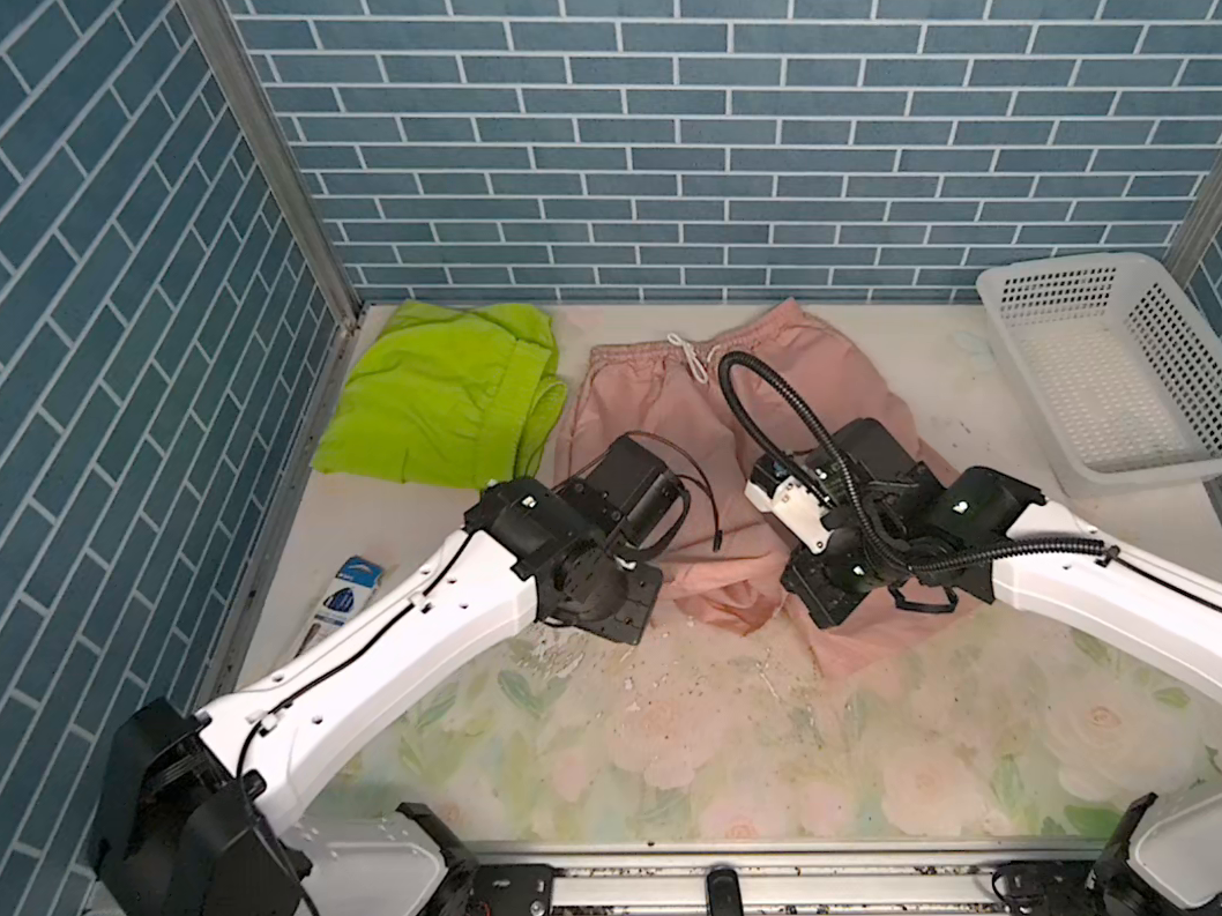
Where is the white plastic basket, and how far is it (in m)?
(1137, 387), 1.158 m
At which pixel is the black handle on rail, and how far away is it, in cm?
(725, 902), 71.8 cm
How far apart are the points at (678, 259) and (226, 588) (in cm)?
70.5
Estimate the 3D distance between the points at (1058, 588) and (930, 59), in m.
0.684
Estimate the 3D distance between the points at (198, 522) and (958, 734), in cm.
83.7
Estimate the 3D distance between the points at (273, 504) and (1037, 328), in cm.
105.9
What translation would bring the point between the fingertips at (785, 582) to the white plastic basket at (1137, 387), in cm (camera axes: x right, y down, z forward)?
50.5, -18.3, 34.9
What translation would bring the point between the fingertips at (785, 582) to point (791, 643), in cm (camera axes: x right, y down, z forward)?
1.4, 8.9, 9.9
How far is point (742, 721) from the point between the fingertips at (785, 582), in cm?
17.0
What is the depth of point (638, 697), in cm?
88.1
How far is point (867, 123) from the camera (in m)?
1.053
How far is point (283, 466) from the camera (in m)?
1.127
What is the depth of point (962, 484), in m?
0.599
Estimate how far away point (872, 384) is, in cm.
115.2
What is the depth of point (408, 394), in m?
1.086
